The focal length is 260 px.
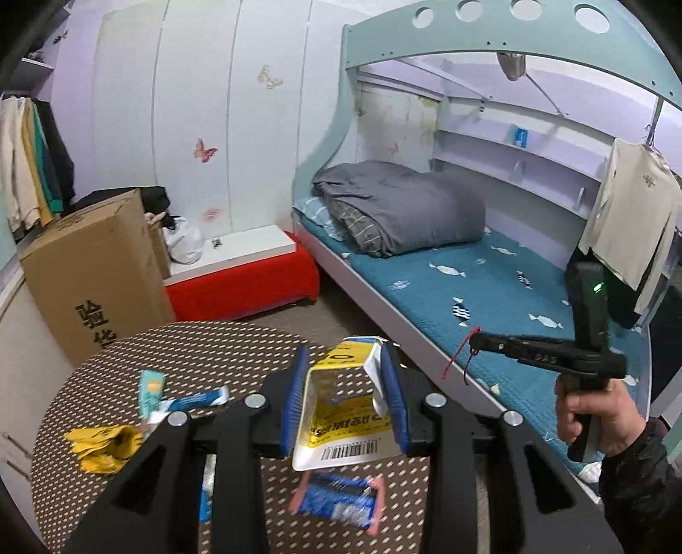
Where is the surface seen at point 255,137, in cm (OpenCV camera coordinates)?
(-46.1, -78.0, 117.4)

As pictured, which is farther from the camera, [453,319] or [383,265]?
[383,265]

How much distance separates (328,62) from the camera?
1090 millimetres

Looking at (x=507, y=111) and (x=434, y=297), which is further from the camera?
(x=507, y=111)

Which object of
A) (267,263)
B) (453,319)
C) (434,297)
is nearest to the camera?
(453,319)

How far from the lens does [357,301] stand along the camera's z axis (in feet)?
3.712

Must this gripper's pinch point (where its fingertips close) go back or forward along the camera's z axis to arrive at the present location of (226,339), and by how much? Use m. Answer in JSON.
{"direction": "forward", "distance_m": 0.217}

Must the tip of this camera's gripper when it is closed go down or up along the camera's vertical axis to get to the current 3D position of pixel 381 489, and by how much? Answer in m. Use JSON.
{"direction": "down", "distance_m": 0.160}

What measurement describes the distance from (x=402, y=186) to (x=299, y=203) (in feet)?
1.980

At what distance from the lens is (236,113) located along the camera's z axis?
3.449 ft

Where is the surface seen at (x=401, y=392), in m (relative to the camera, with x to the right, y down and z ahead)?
(0.019, 0.034, 0.077)

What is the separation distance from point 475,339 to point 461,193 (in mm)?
1264

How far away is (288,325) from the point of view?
4.493ft

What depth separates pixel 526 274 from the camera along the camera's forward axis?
3.708 ft

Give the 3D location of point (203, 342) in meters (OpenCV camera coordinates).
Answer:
(-0.203, 0.084, 0.337)

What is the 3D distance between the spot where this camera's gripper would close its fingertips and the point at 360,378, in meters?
0.200

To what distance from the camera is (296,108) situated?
3.894 feet

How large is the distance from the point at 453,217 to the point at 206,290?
4.103ft

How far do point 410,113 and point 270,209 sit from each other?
1181mm

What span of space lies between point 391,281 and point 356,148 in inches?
38.90

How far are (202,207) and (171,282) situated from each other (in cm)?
46.0

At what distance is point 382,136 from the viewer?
1.534 metres

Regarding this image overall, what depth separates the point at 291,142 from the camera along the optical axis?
1.294 m

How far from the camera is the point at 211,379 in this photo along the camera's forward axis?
288 millimetres

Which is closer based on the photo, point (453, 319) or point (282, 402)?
point (282, 402)

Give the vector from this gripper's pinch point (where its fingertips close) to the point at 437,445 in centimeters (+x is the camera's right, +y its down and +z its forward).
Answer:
(2.5, 0.6, -7.6)

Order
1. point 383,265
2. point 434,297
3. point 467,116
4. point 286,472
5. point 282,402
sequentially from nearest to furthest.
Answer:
1. point 282,402
2. point 286,472
3. point 434,297
4. point 383,265
5. point 467,116
